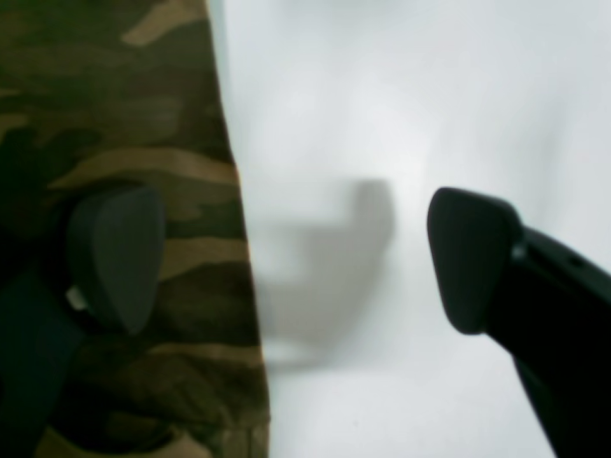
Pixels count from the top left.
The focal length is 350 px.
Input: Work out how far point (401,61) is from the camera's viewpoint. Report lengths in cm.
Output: 12
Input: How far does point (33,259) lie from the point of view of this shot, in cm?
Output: 6
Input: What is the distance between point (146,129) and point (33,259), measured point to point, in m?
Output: 0.05
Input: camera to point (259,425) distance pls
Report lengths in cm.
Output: 14
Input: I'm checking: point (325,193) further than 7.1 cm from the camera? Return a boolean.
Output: true
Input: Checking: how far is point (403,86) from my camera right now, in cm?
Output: 12
